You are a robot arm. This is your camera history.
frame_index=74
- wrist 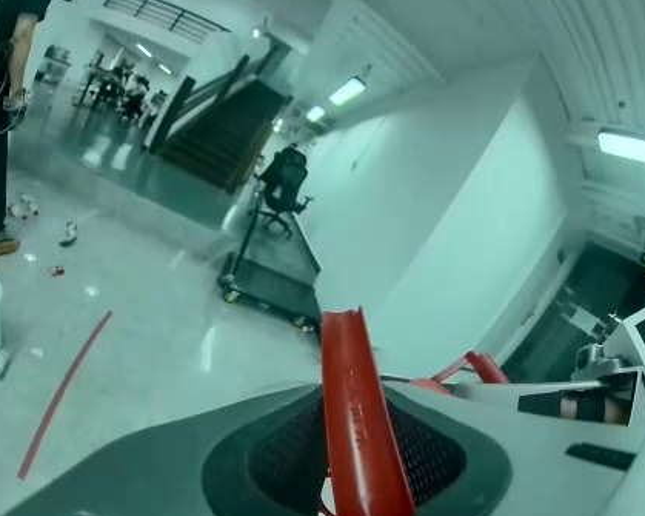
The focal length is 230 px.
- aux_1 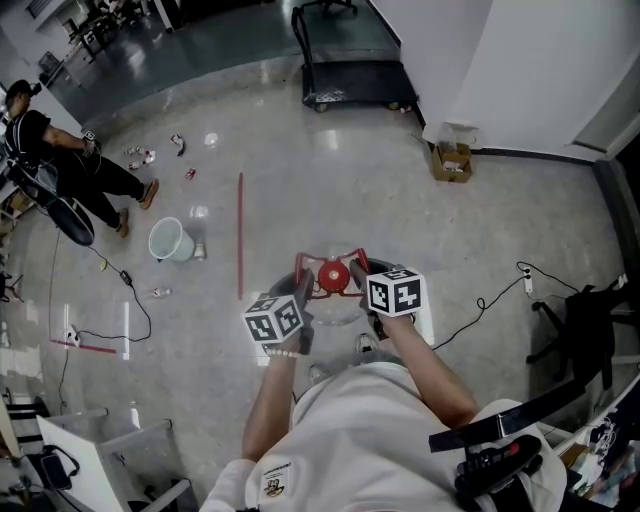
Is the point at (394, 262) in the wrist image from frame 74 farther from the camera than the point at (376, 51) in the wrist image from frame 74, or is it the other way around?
That would be the point at (376, 51) in the wrist image from frame 74.

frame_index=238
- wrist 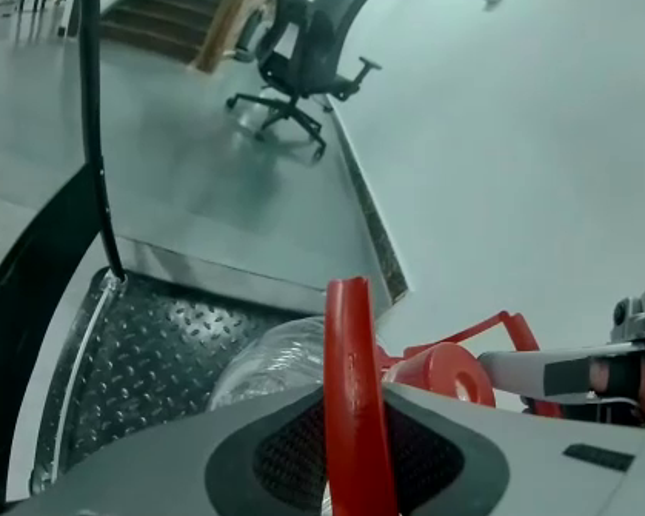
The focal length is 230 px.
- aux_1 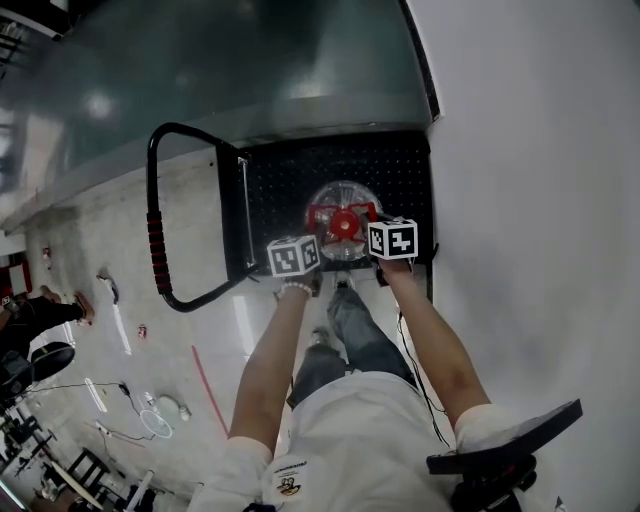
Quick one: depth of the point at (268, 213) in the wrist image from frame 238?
It's 0.79 m away.

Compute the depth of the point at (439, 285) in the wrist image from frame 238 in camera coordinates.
It's roughly 0.65 m from the lens.

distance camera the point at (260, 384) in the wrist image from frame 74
Close to 1.22 m.

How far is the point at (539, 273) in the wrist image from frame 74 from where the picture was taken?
I'd say 1.95 m.

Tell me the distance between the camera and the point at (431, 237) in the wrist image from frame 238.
Its depth is about 0.72 m.

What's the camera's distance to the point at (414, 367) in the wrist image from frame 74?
Its depth is about 1.82 m.

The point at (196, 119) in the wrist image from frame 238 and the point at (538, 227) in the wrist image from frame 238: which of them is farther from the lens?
The farther one is the point at (196, 119) in the wrist image from frame 238.

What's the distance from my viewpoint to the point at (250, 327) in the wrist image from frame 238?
Approximately 0.62 m.

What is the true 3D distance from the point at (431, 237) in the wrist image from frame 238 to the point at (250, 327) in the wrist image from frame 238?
My estimate is 0.63 m.

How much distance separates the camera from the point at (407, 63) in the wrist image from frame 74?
It's 2.09 m away.

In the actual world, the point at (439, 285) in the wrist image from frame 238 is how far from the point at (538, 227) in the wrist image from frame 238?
The distance is about 0.32 m.

